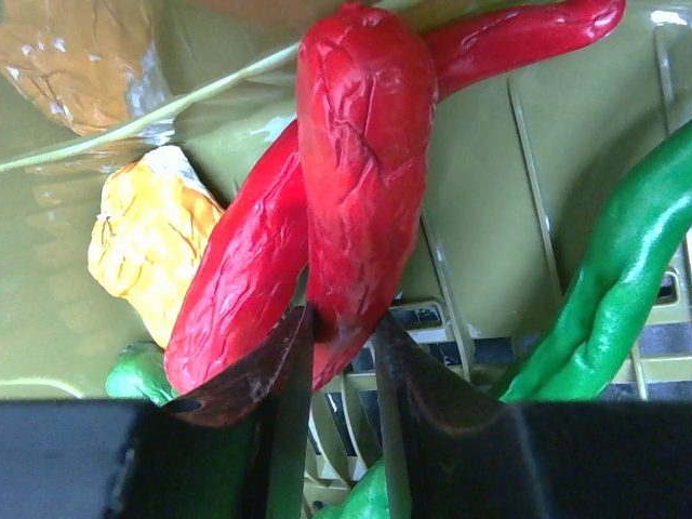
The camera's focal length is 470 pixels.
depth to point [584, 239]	0.124 m
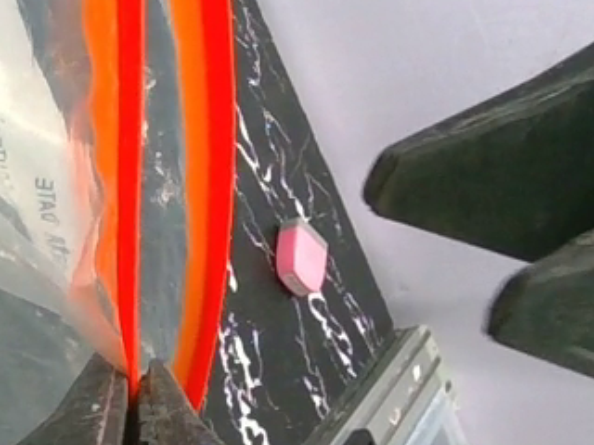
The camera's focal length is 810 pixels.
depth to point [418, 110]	0.768 m
